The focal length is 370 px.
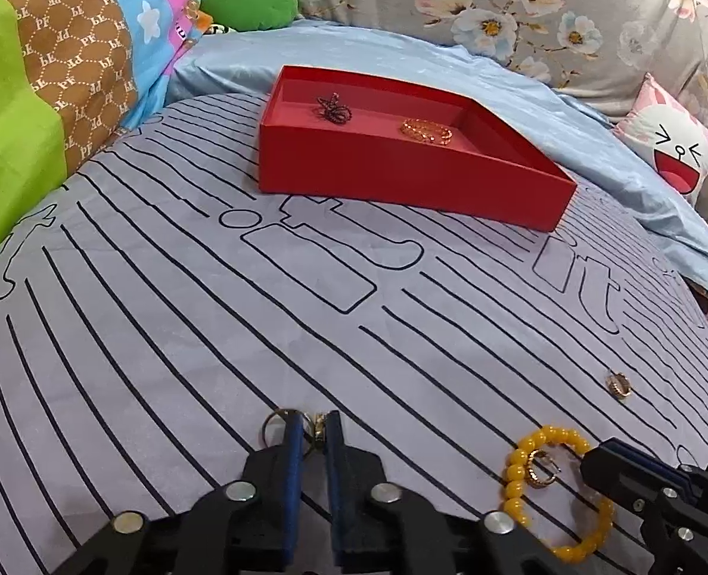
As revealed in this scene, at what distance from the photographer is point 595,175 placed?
1.531ft

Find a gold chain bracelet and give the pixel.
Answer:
(427, 130)

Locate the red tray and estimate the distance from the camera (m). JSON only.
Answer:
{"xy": [403, 177], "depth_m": 0.236}

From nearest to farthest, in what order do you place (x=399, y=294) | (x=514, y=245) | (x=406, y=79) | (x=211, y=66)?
(x=399, y=294) < (x=514, y=245) < (x=211, y=66) < (x=406, y=79)

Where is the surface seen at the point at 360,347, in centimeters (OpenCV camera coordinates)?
(0.3, 2.6, 15.9)

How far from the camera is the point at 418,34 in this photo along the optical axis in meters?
0.995

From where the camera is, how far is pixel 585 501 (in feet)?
0.394

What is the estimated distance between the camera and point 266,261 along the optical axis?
0.611ft

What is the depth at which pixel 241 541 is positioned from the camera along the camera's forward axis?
0.058 m

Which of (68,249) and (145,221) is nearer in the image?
(68,249)

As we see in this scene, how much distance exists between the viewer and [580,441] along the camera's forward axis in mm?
138

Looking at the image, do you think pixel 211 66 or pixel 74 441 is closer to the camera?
pixel 74 441

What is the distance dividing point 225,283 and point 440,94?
0.383 metres

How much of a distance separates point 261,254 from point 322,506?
0.129 m

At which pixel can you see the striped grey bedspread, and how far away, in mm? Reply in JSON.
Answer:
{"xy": [194, 320], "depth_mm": 151}

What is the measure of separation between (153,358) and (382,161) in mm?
176

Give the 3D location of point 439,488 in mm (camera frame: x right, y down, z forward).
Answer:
(34, 73, 119)

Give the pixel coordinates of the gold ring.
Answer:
(307, 424)

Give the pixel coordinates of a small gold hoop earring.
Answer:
(543, 469)

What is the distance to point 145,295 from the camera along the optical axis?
154 mm

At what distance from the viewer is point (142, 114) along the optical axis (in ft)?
1.177

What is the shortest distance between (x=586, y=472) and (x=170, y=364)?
0.187 meters

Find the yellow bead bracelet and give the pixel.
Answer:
(561, 496)
